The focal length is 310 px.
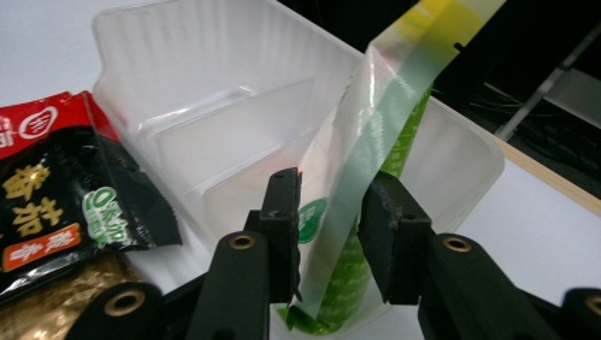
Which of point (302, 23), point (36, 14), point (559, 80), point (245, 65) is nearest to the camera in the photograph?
point (302, 23)

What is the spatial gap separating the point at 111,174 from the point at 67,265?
58 millimetres

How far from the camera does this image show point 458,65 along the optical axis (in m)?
1.39

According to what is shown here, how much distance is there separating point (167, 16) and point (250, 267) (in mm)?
221

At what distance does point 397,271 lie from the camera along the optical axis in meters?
0.07

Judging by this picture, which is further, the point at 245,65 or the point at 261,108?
the point at 245,65

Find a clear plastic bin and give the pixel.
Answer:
(214,92)

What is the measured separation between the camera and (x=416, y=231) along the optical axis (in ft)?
0.23

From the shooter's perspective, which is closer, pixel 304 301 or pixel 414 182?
pixel 304 301

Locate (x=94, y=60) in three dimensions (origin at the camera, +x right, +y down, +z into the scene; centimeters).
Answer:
(-20.9, -11.1, 30.9)

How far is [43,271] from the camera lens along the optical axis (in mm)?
152

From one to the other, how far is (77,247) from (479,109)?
181.9 cm

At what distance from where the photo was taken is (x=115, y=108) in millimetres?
224

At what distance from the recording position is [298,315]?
0.12 m

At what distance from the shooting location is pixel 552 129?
1.57 meters

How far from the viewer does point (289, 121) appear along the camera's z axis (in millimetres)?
255

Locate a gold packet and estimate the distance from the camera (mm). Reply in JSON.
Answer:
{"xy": [57, 298], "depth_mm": 146}

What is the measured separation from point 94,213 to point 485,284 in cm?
19.0

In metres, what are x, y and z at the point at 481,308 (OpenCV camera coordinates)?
(0.030, 0.023, 0.050)
